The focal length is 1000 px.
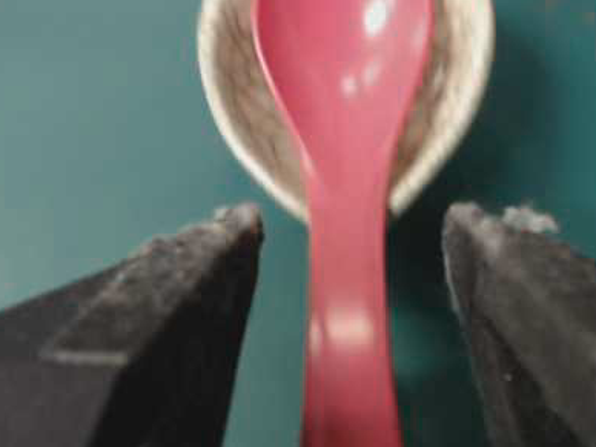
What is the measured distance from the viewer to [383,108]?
19.3cm

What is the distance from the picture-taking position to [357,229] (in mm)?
169

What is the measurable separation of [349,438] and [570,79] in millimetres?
119

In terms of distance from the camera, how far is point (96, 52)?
0.247 metres

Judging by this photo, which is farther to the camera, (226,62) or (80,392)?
(226,62)

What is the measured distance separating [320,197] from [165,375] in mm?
80

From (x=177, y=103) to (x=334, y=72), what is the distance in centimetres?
4.7

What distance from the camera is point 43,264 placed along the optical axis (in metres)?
0.212

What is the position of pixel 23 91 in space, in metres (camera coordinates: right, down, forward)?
(-0.066, -0.032, 0.242)

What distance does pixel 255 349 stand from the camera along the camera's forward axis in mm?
196

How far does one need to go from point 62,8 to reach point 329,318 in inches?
5.50

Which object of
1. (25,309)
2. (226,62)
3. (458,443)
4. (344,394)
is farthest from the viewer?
(226,62)

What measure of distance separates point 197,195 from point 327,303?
6.8 cm

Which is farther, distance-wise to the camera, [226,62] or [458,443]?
[226,62]

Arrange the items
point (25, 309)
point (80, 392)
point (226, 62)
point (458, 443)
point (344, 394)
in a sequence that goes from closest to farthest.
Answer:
point (80, 392), point (25, 309), point (344, 394), point (458, 443), point (226, 62)

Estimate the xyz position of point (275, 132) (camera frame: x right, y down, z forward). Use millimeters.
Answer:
(-5, -19, 209)

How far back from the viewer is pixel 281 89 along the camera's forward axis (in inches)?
7.91

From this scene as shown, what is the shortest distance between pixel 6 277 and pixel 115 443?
0.132 metres

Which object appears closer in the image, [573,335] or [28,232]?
[573,335]

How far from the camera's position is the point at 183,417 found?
0.121 metres

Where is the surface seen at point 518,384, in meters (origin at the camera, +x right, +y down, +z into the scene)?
(0.028, 0.020, 0.125)

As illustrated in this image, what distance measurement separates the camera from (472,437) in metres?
0.180

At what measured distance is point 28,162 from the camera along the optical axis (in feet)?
0.749
